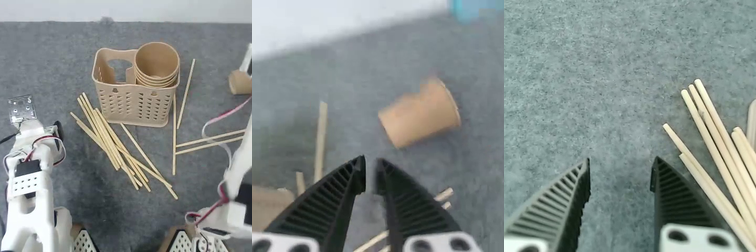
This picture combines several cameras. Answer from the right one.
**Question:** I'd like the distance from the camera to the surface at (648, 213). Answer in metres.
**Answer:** approx. 0.177 m

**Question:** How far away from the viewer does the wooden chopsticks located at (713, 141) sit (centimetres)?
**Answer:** approx. 19.4 cm

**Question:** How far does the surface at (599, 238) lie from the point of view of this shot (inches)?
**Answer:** approx. 6.6 in

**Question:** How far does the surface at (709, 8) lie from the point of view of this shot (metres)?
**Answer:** approx. 0.256 m

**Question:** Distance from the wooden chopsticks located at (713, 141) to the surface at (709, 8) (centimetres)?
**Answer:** approx. 15.1 cm

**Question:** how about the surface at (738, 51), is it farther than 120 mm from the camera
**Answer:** yes

